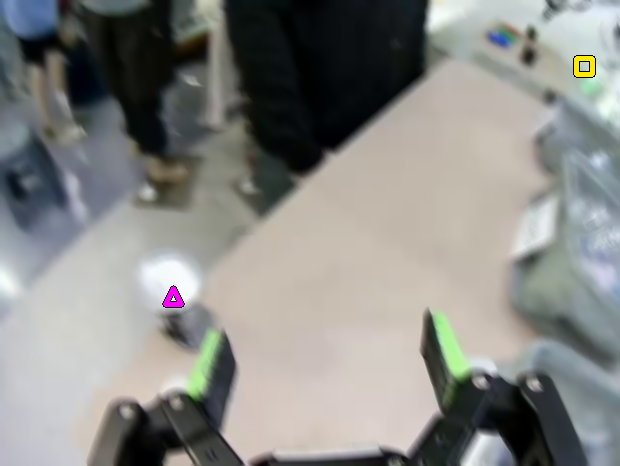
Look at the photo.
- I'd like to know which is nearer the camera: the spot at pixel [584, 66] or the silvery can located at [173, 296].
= silvery can located at [173, 296]
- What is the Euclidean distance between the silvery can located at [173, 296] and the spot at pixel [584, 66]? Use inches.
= 119.2
